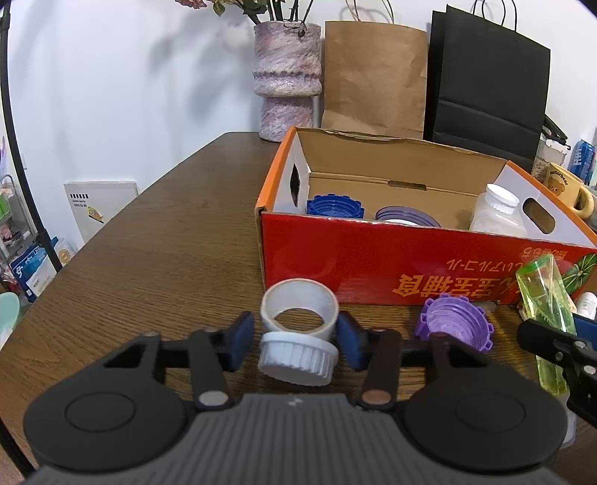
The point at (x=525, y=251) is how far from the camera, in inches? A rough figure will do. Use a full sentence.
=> The camera sees the point at (x=525, y=251) at a depth of 6 inches.
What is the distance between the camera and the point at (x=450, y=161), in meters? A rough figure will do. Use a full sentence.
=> Measured from the camera, the point at (x=450, y=161) is 0.34 meters away.
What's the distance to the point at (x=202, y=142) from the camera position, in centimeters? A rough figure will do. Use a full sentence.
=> The point at (x=202, y=142) appears at a camera distance of 66 centimeters.
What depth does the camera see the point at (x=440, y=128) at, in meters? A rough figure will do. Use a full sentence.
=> Seen from the camera, the point at (x=440, y=128) lies at a depth of 0.44 meters.
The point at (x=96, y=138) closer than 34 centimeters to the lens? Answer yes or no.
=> no
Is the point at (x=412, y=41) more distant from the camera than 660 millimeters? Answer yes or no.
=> no
